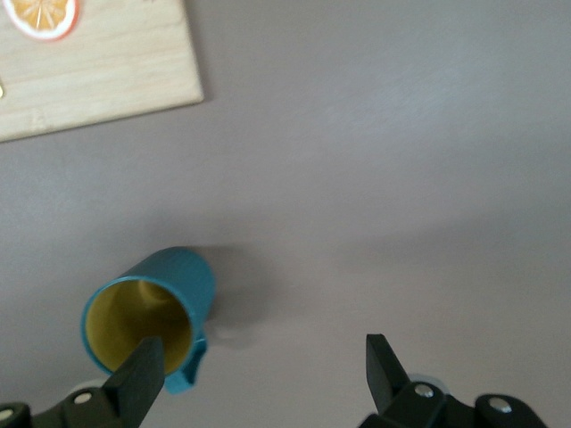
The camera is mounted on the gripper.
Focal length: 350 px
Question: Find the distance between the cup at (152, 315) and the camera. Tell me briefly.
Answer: Estimated at 12.6in.

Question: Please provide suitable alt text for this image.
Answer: Overhead view of a blue and yellow mug and a pale wooden board on a grey surface, with a black gripper in the foreground.

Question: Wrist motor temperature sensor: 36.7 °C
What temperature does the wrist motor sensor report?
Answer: 36.7 °C

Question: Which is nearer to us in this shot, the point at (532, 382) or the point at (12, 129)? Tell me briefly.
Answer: The point at (12, 129), by the look of it.

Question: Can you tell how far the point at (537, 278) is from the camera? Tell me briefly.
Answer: Depth: 13.6in.

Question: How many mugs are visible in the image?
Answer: One mug

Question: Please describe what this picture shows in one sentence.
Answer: A blue mug with a yellow interior lies on a plain grey surface near a light wooden board bearing a citrus slice design, with two black gripper fingers visible at the bottom edge.

